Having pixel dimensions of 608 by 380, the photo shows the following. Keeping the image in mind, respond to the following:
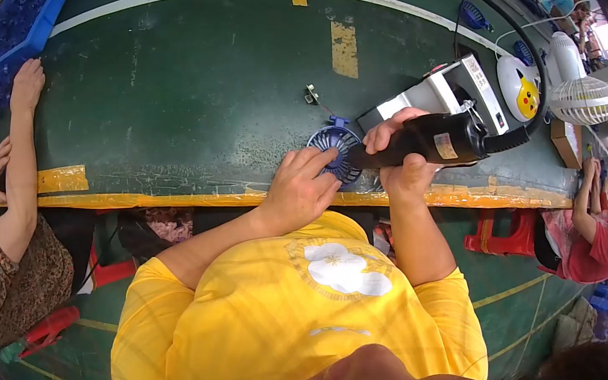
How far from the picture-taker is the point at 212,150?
0.37 meters

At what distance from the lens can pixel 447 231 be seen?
1252mm

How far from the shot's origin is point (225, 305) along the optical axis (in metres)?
0.23

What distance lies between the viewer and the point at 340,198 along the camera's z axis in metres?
0.40

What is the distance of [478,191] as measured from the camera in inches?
17.47

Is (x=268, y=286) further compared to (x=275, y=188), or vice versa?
(x=275, y=188)

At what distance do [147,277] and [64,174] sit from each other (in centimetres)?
25.6

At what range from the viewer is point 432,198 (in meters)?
0.43

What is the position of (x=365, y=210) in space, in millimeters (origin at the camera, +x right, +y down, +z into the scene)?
(151, 47, 615)

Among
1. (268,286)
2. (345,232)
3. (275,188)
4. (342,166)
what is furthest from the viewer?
(345,232)

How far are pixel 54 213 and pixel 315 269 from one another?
0.82 meters

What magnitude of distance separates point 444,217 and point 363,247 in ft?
3.72

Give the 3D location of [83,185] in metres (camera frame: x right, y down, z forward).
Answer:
(-0.366, -0.016, 0.319)

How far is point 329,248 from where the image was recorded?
308 millimetres

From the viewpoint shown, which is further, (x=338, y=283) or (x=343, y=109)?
(x=343, y=109)

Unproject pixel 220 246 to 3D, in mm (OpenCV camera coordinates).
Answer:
(-114, 78, 336)

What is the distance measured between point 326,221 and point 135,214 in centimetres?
68.7

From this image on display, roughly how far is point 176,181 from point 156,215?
55.3 centimetres

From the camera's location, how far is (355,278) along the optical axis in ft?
0.90

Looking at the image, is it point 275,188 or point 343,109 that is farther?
point 343,109

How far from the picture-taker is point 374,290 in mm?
262

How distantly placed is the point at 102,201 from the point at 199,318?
27.9 cm

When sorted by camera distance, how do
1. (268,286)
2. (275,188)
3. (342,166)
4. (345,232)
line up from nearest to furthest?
(268,286)
(275,188)
(342,166)
(345,232)
